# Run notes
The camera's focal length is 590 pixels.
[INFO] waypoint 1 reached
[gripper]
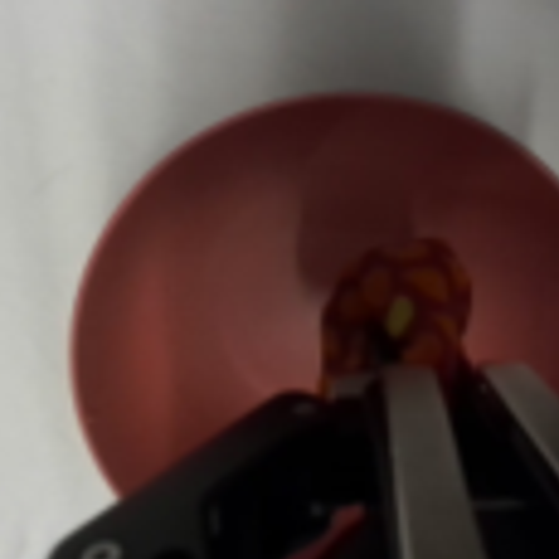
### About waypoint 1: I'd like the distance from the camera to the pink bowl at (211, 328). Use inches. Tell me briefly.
9.2 inches.

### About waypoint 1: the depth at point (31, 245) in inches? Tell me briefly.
The camera is 9.2 inches from point (31, 245).

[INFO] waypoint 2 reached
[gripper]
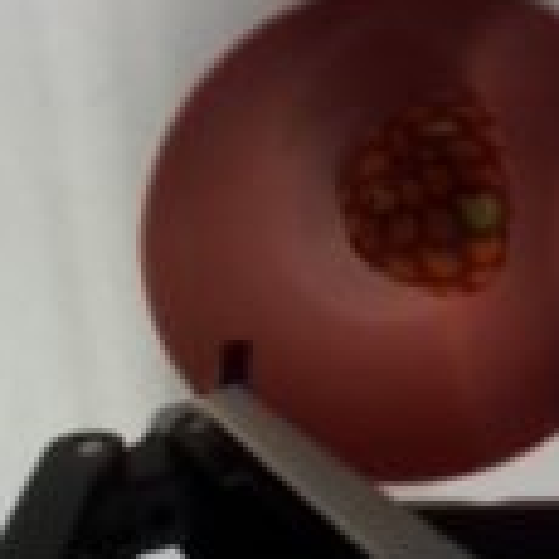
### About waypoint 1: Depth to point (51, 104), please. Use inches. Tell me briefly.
That's 8.6 inches.

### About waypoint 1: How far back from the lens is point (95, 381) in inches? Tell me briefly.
7.5 inches from the camera.

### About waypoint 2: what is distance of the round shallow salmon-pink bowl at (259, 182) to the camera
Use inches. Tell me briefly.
About 9.1 inches.

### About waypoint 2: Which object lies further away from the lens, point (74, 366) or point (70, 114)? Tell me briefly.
Point (74, 366) is further.

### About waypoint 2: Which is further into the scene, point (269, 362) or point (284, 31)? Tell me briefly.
Point (269, 362) is more distant.

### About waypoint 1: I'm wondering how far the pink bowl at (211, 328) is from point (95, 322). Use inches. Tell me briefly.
Approximately 2.3 inches.

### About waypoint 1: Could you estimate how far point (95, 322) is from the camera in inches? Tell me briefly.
The depth is 7.3 inches.

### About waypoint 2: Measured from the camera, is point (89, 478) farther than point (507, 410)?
No

